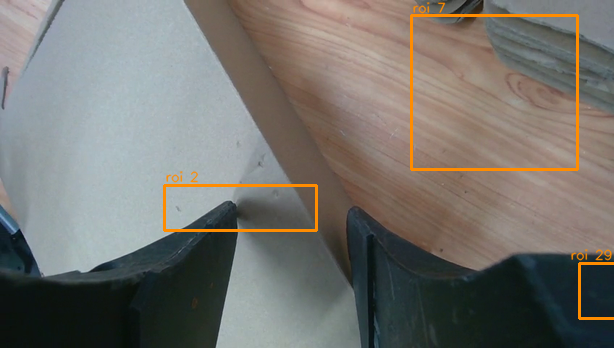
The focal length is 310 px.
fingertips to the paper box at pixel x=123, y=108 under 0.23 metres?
yes
